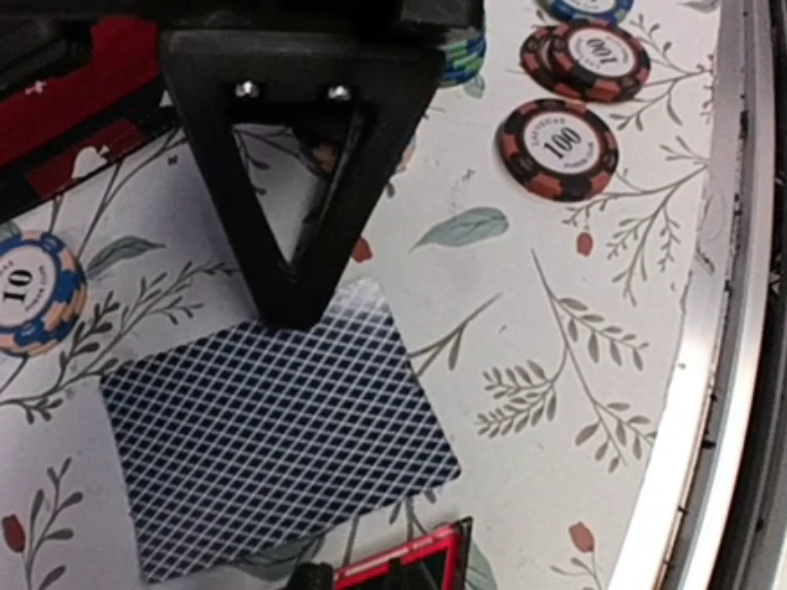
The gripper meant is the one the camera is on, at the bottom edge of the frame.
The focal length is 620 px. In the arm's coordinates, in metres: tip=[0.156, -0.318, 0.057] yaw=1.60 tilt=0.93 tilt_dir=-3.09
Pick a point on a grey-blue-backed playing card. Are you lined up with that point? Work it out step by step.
Grey-blue-backed playing card: pixel (274, 438)
Spot straight below the gripper: (365, 582)
Offset right in the image ≈ -0.024 m
Offset up in the image ≈ 0.038 m
Image right, in the arm's axes = (cos(yaw), sin(yaw)) = (cos(1.60), sin(1.60)) = (-0.029, 1.000)
Image up, in the arm's axes = (-sin(yaw), cos(yaw)) = (-1.000, -0.029)
Move = offset right × image right + offset up × image up = -0.024 × (-0.029, 1.000) + 0.038 × (-1.000, -0.029) = (-0.037, -0.025) m
New position = tip + move = (0.156, -0.318) + (-0.037, -0.025) = (0.119, -0.343) m
Length of the move = √((-0.037)² + (-0.025)²) = 0.045 m
Lined up (within 0.02 m)? 0.045 ≥ 0.02, so no
